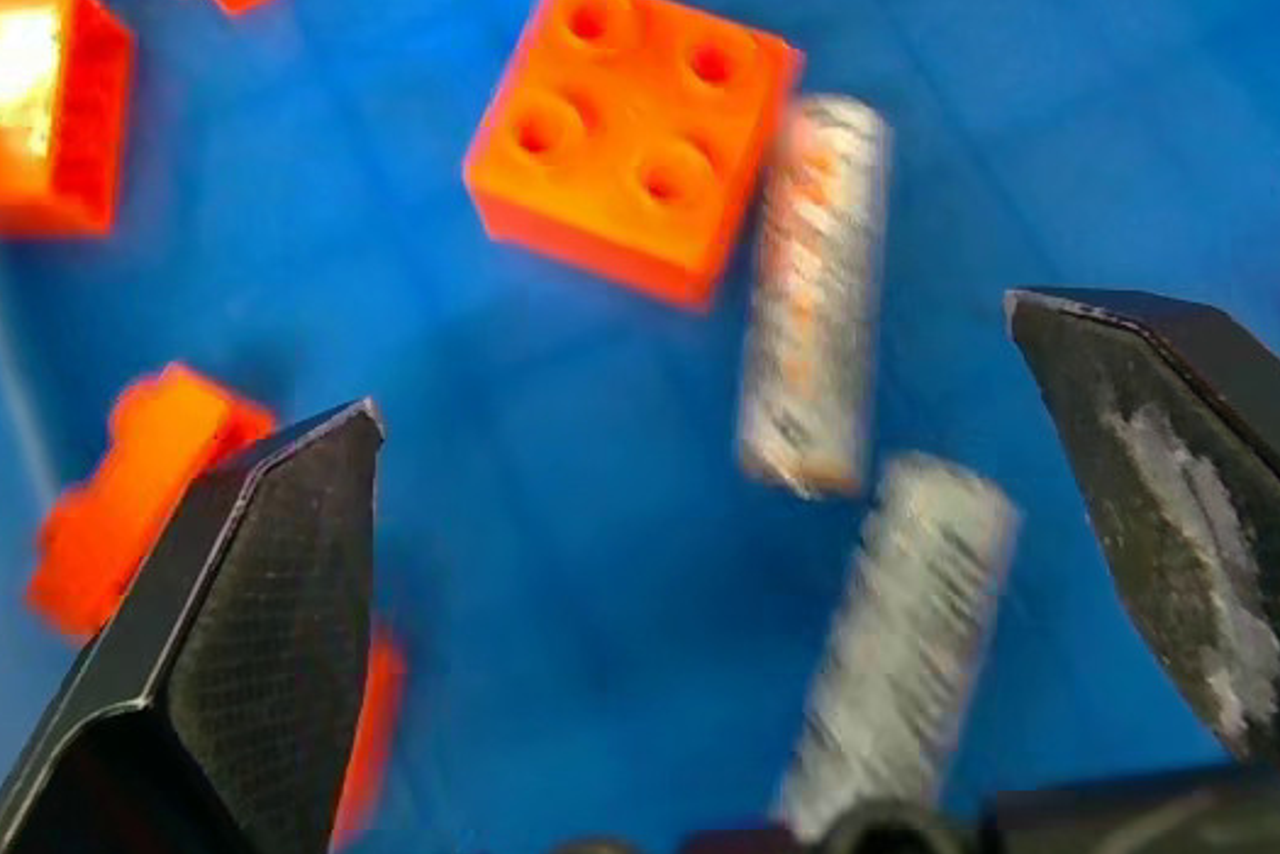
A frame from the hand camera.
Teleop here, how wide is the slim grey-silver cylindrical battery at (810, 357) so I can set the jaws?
Around 1.6 cm
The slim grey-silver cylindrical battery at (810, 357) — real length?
Around 5.2 cm
